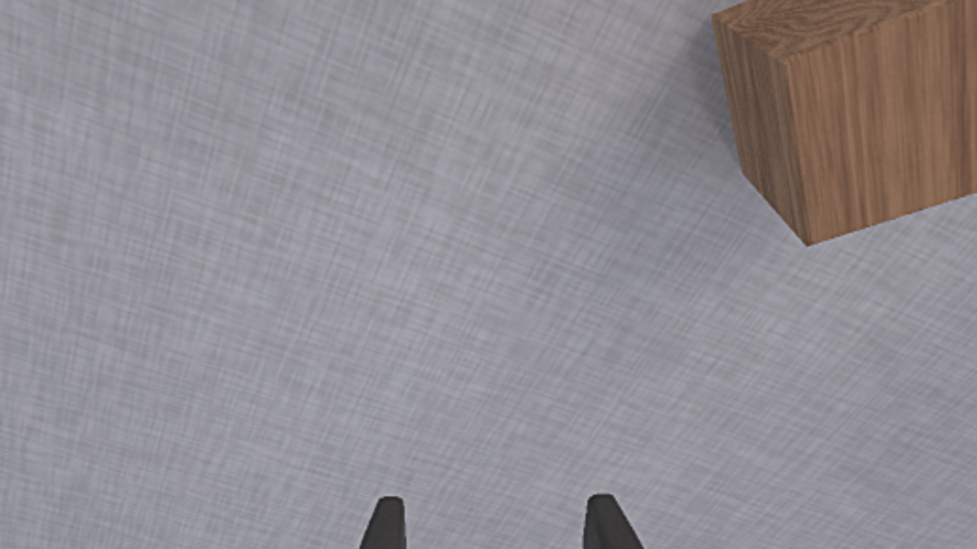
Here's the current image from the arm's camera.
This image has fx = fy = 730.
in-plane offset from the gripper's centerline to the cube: 7 cm to the right, then 7 cm up
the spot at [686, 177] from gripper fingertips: 11 cm
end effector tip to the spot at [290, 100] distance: 11 cm
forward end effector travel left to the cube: 4 cm
